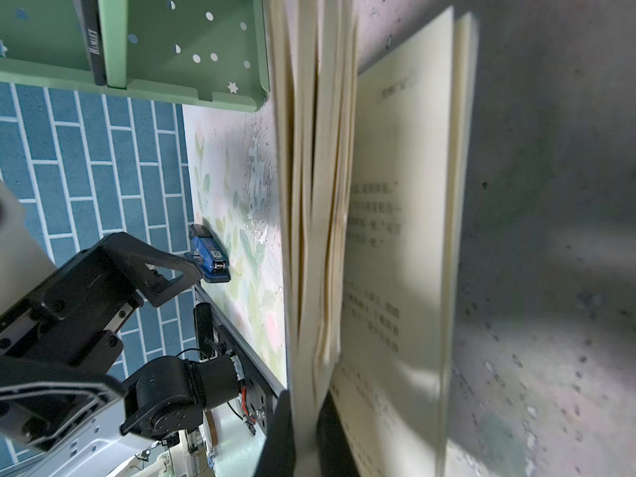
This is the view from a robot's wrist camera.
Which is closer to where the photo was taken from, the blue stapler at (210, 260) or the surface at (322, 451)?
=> the surface at (322, 451)
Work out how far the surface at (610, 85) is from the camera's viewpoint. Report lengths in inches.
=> 3.6 in
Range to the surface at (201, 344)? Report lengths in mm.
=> 522 mm
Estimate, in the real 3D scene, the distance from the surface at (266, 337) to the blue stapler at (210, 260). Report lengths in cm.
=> 14.6 cm
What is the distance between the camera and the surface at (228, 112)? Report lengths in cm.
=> 34.1 cm
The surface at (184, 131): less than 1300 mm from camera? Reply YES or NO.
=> YES
